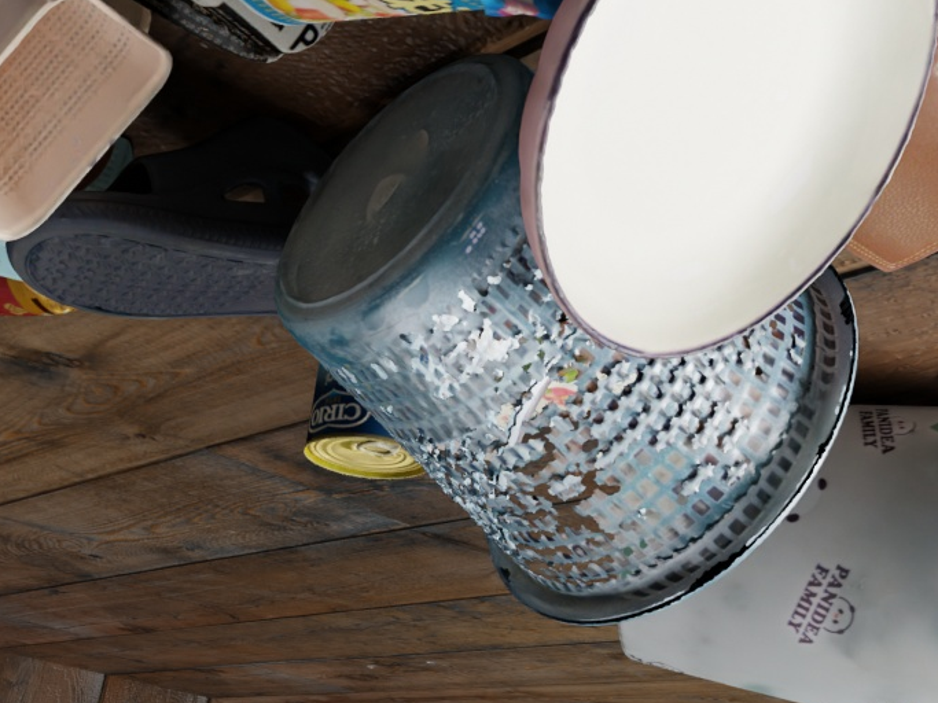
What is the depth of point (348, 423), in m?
0.731
